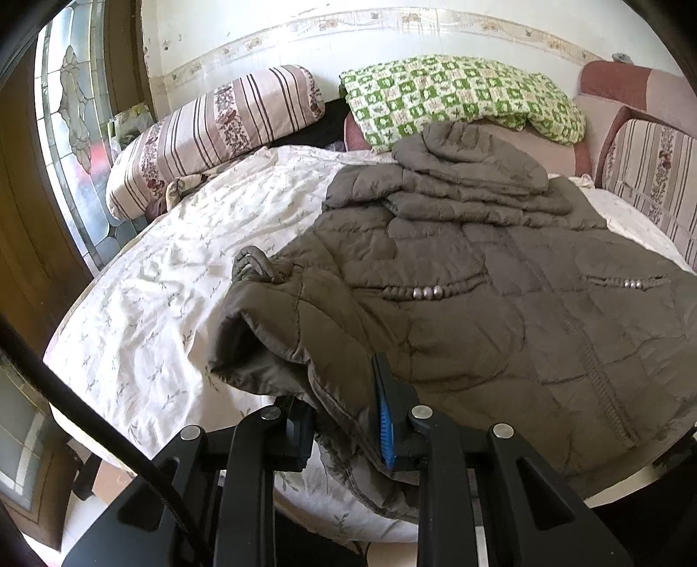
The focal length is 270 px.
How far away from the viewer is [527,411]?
0.410 feet

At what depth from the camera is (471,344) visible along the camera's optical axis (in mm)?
173

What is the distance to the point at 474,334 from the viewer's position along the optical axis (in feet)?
0.587

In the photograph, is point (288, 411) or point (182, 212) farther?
point (182, 212)

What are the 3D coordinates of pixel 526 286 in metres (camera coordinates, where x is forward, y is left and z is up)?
(0.210, -0.167, 0.005)

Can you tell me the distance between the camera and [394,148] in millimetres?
439

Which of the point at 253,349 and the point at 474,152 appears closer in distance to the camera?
the point at 253,349

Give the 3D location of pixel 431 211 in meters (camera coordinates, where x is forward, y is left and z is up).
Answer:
(0.317, -0.107, 0.102)

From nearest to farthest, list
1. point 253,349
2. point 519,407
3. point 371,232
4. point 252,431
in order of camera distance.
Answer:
point 252,431
point 253,349
point 519,407
point 371,232

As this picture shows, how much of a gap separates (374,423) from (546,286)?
8.93 inches

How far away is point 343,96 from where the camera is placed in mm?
777

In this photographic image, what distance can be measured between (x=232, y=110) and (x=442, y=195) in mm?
631

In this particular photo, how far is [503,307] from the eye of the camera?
0.632 ft

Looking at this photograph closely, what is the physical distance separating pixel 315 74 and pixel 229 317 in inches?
41.38

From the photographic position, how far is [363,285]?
0.783ft

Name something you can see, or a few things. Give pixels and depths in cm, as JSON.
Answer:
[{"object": "coat", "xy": [501, 314], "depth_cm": 18.7}, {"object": "round bed", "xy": [144, 305], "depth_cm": 28.1}, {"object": "green checked pillow", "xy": [458, 96], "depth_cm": 48.9}, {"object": "striped bolster", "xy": [214, 131], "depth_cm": 58.3}]

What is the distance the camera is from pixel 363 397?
0.298 feet

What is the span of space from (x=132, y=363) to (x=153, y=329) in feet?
0.166
